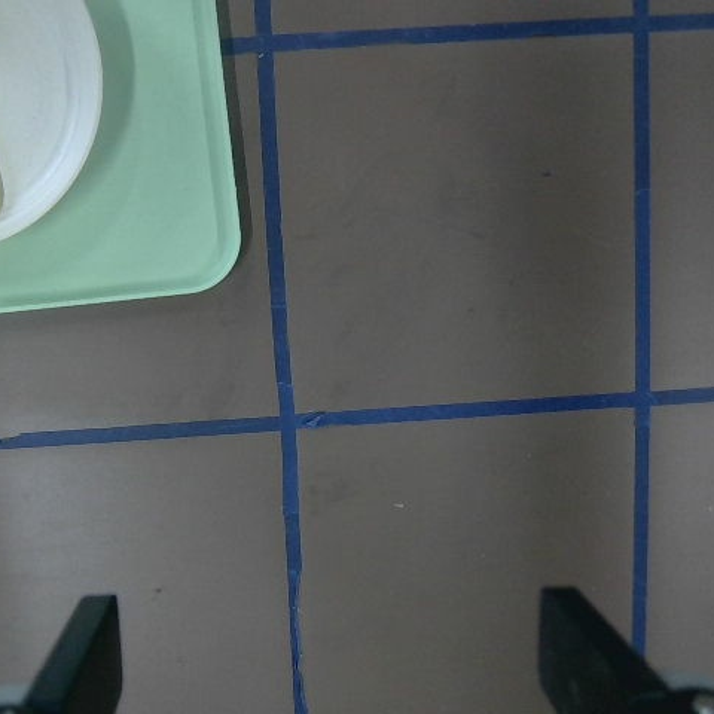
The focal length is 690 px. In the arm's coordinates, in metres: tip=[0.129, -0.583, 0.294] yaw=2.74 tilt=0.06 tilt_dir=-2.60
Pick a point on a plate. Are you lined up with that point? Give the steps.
Plate: pixel (34, 48)
Where the gripper would land: (281, 422)
Gap right in the picture: about -0.142 m
Gap up in the picture: about 0.231 m
Picture right, in the arm's axes = (cos(yaw), sin(yaw)) = (cos(2.74), sin(2.74)) = (-0.920, 0.391)
Picture up, in the arm's axes = (-sin(yaw), cos(yaw)) = (-0.391, -0.920)
Move = gap right * picture right + gap up * picture up = -0.142 * (-0.920, 0.391) + 0.231 * (-0.391, -0.920) = (0.040, -0.268) m
Goal = tip + move = (0.129, -0.583) + (0.040, -0.268) = (0.169, -0.851) m
Distance to move = sqrt(0.040^2 + (-0.268)^2) = 0.271 m
Lined up (within 0.02 m)? 0.271 >= 0.02, so no
